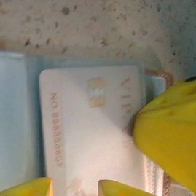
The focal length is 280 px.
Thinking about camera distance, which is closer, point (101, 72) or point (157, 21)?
point (101, 72)

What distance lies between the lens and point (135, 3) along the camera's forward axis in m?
0.143

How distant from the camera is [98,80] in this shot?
4.68 inches

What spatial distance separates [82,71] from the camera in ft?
0.373

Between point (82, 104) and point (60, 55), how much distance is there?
0.072 feet

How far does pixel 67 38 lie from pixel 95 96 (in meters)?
0.027

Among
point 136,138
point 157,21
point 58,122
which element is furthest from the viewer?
point 157,21

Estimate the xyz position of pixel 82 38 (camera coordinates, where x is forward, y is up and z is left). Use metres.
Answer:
(0.122, 0.026, 0.007)

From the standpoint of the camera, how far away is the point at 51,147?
0.103 m

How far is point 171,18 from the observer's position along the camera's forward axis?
164 millimetres

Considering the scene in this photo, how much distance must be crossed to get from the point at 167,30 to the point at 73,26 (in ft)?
0.216

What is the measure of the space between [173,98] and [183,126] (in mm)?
24

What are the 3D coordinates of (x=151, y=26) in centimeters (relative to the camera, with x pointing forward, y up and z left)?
(15.2, 3.8, -2.8)

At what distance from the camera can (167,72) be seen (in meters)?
0.163

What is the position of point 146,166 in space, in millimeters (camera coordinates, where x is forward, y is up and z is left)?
(141, -33, -23)

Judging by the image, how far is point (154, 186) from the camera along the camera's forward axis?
150 millimetres

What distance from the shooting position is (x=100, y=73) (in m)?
0.120

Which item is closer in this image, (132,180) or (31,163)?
(31,163)

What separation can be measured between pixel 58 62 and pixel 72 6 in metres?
0.025

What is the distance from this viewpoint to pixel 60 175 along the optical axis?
105mm

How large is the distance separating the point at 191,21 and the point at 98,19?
0.077 m

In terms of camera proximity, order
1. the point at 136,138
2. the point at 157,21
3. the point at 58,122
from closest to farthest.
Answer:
1. the point at 58,122
2. the point at 136,138
3. the point at 157,21

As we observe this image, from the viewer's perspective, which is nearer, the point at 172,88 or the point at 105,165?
the point at 105,165
